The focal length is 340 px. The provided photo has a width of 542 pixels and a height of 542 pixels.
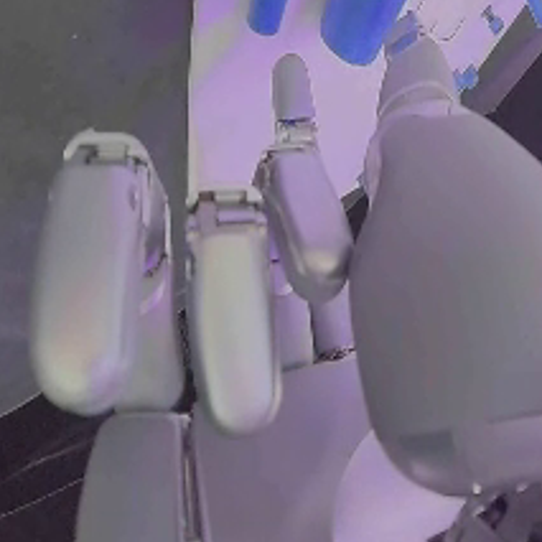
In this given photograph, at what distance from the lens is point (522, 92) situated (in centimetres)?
62.5

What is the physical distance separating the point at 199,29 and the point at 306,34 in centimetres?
5.9

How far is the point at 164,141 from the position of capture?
0.172 m

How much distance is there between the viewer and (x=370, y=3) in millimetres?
113

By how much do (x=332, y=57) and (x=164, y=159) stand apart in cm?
10.6

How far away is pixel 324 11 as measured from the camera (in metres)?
0.136

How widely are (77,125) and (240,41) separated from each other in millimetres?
77

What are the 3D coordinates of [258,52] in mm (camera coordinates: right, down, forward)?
(-9, -80, 148)

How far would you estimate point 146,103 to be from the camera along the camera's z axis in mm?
145

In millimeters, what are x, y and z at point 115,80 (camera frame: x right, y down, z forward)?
(-67, -57, 127)

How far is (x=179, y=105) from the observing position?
0.515 ft

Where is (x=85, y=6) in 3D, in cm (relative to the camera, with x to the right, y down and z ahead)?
(-6.7, -6.4, 9.5)

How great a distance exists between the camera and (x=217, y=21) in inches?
4.82

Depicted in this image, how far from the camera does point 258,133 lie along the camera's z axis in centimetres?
20.2

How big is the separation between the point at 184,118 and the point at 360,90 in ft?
0.425

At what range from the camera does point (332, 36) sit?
13.5cm

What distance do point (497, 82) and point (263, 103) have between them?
55.6cm
